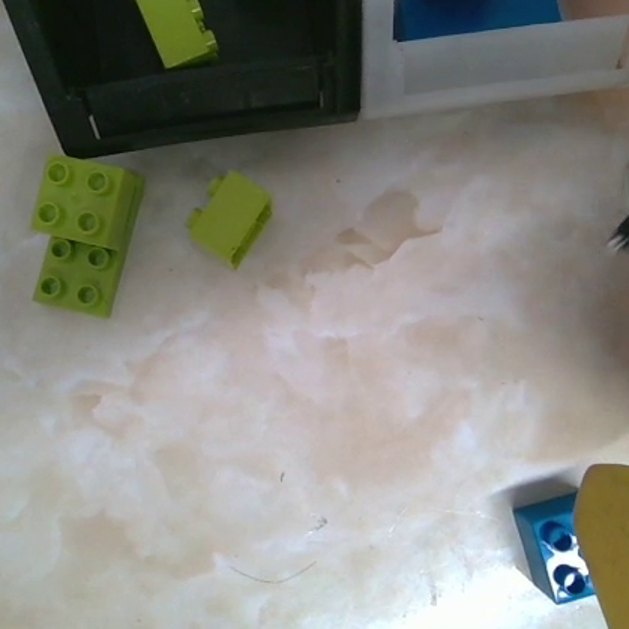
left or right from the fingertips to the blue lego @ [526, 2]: right
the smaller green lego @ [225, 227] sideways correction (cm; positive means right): -2.2
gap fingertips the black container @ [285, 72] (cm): 17.2
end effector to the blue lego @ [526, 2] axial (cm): 19.3
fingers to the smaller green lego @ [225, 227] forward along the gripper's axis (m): 0.145
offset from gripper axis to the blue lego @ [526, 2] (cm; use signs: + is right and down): [9.8, -6.7]
